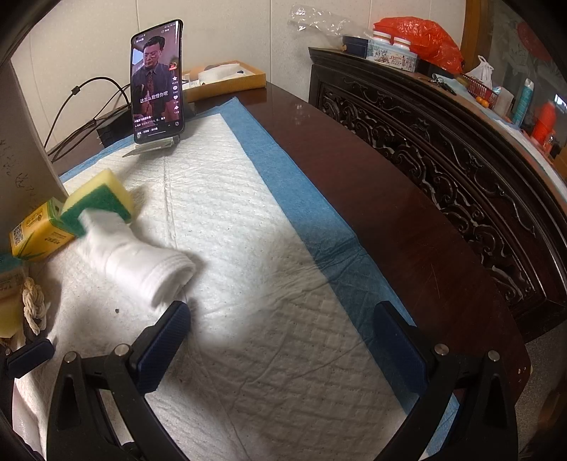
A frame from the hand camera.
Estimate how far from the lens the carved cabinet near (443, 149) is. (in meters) 0.311
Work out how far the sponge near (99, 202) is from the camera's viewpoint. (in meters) 0.118
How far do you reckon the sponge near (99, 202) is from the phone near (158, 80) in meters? 0.170
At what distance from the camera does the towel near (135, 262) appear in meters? 0.103
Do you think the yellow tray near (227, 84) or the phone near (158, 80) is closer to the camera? phone
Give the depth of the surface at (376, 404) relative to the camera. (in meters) 0.081
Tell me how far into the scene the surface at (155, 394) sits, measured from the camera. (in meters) 0.081
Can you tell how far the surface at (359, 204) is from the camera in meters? 0.162
